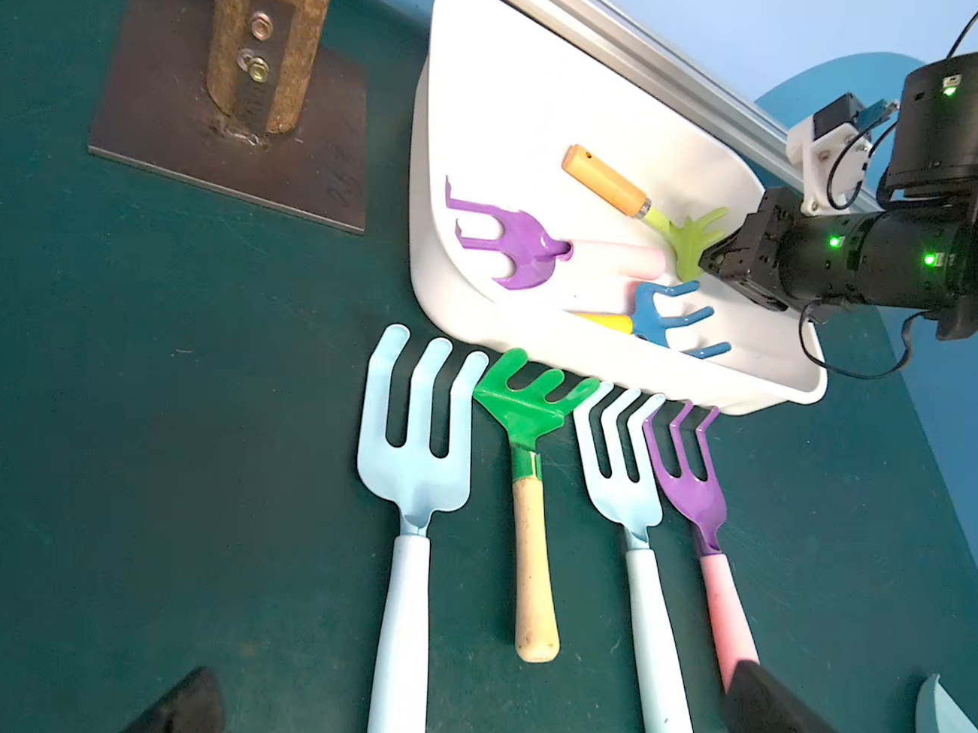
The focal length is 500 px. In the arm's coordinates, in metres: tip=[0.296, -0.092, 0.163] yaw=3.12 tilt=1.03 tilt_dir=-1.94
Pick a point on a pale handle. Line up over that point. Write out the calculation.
Pale handle: at (657, 661)
Where the gripper would land: (301, 649)
Offset right in the picture ≈ 0.191 m
Offset up in the picture ≈ -0.007 m
Picture right, in the arm's axes = (cos(yaw), sin(yaw)) = (cos(3.12), sin(3.12)) = (-1.000, 0.022)
Picture up, in the arm's axes = (-sin(yaw), cos(yaw)) = (-0.022, -1.000)
Move = offset right · picture right + offset up · picture up = 0.191 · (-1.000, 0.022) + (-0.007) · (-0.022, -1.000) = (-0.191, 0.011) m
New position = tip + move = (0.296, -0.092) + (-0.191, 0.011) = (0.105, -0.081) m
Length of the move = √((-0.191)² + 0.011²) = 0.191 m
Lined up to begin with (within 0.02 m)? 0.191 ≥ 0.02, so no
